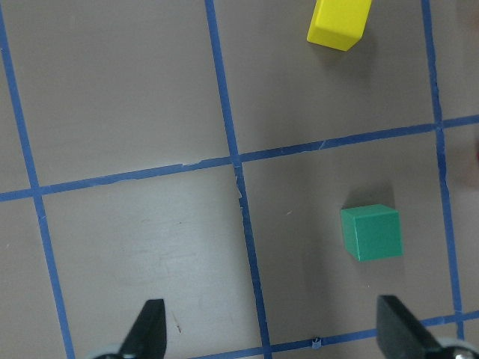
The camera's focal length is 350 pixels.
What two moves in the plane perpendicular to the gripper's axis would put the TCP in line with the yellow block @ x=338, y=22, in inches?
Go 3.3 inches to the right and 7.6 inches up.
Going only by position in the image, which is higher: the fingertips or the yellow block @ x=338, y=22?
The yellow block @ x=338, y=22 is higher in the image.
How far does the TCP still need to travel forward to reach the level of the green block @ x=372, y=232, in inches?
Approximately 7.9 inches.
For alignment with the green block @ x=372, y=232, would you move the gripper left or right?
Should be right.
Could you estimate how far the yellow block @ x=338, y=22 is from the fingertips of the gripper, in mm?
I'd put it at 296 millimeters.
